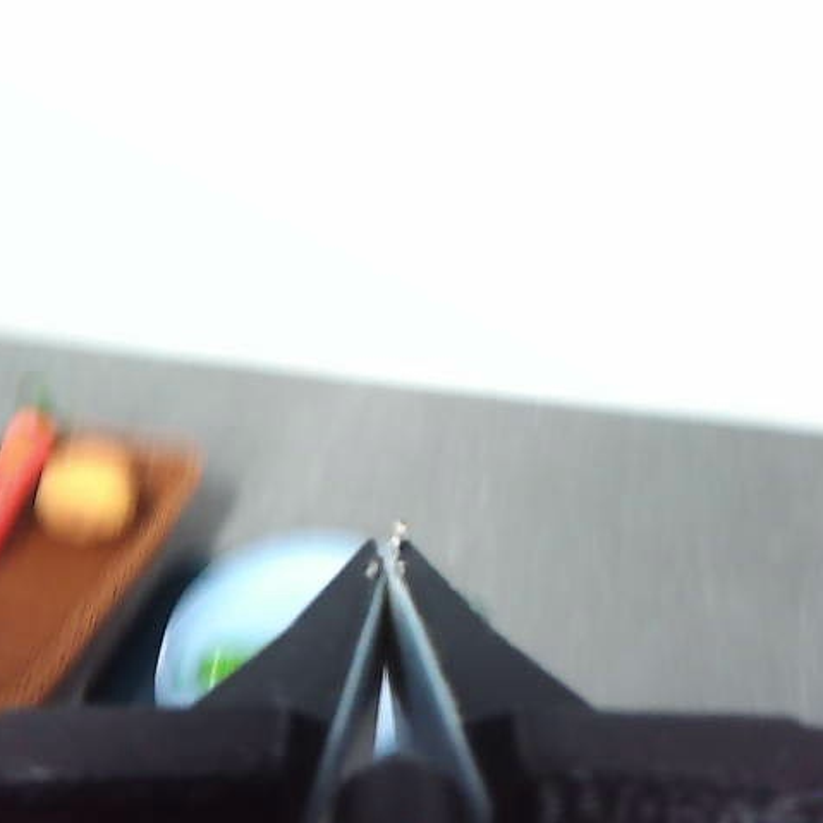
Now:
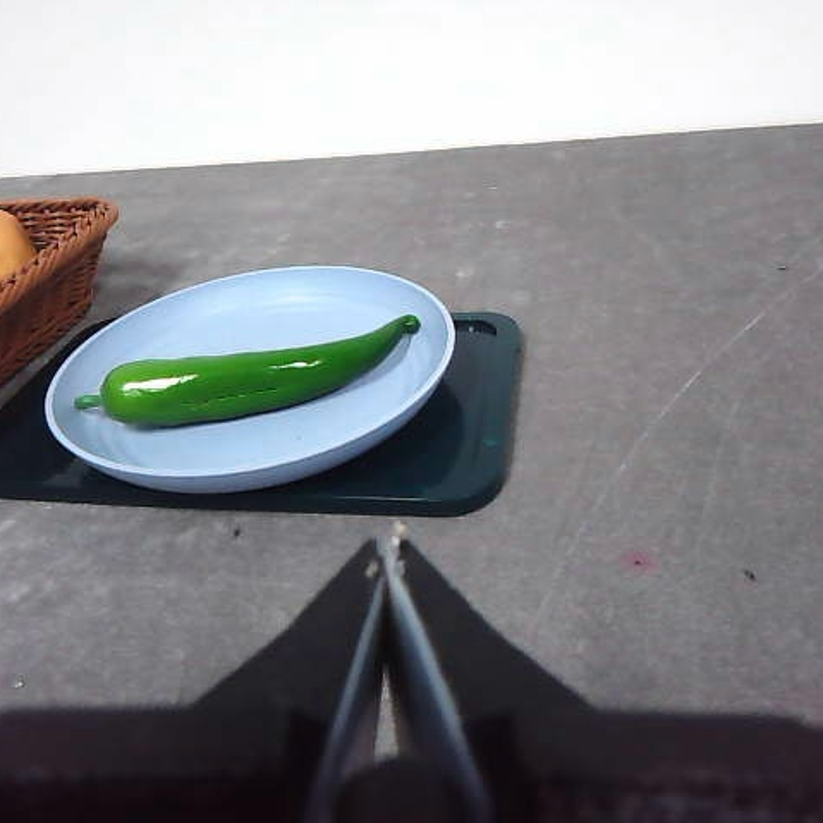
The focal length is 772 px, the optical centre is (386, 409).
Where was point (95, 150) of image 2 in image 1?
[162, 343]
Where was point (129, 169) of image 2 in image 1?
[187, 359]
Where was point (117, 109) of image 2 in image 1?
[186, 318]
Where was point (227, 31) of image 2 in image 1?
[286, 283]
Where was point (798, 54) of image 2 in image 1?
[724, 373]
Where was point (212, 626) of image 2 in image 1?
out of view
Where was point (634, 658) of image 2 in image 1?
out of view
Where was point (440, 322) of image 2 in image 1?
hidden
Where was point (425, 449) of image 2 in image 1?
hidden
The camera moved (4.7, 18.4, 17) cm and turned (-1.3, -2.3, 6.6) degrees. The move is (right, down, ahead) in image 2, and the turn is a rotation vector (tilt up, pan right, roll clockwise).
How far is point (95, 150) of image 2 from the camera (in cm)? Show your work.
In image 1: (162, 343)
Lens distortion: small
Without the rotation = (162, 343) rotated by (1.3, 2.3, -6.6) degrees = (188, 350)
Parallax in y = 350 - 150 = 200 px
Pixels from centre = 350 - 409 = -59 px
Depth = (focal length * move down - pixels from centre * move ahead) / parallax = (772 * 18.4 - (-59) * 17) / 200 = (14204.8 - (-1003)) / 200 = 15207.8 / 200 = 76.0 cm
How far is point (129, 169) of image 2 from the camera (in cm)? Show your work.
In image 1: (187, 359)
Lens distortion: small
Without the rotation = (187, 359) rotated by (1.3, 2.3, -6.6) degrees = (214, 363)
Parallax in y = 363 - 169 = 194 px
Pixels from centre = 363 - 409 = -46 px
Depth = (focal length * move down - pixels from centre * move ahead) / parallax = (772 * 18.4 - (-46) * 17) / 194 = (14204.8 - (-782)) / 194 = 14986.8 / 194 = 77.3 cm
